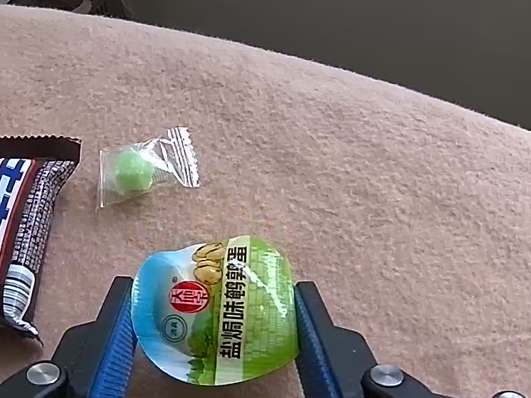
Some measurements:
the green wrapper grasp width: 4.1 cm
